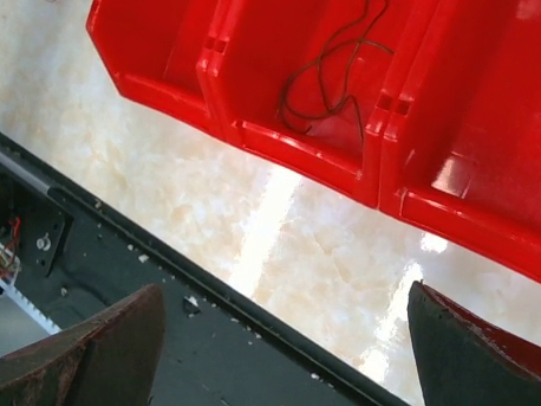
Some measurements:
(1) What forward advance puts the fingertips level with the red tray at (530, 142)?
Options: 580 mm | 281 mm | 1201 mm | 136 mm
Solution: 136 mm
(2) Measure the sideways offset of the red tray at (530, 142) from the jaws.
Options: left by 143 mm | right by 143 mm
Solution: right by 143 mm
